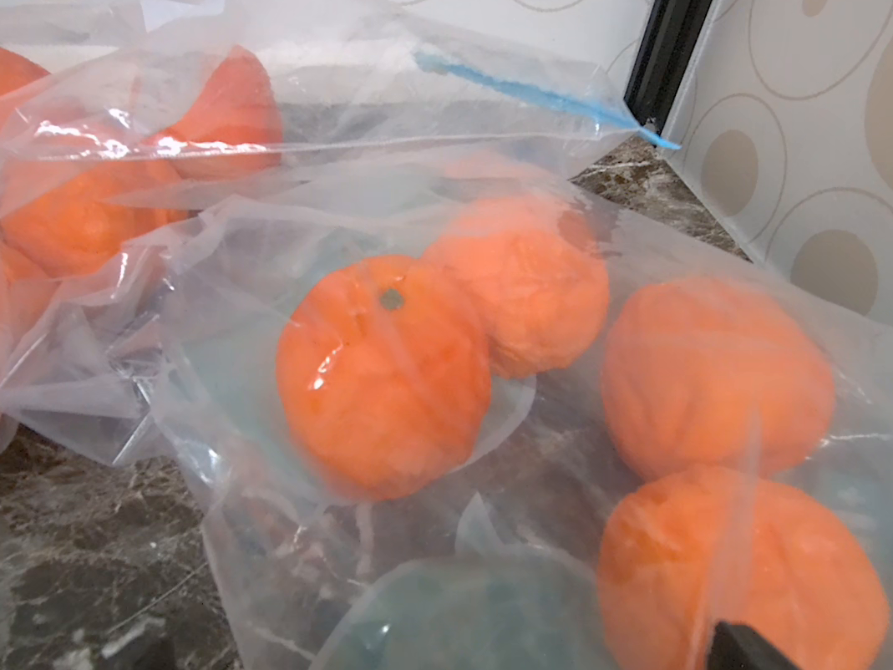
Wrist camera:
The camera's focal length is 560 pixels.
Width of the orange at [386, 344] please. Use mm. 64
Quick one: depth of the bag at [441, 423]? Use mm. 163
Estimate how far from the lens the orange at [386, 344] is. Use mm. 157
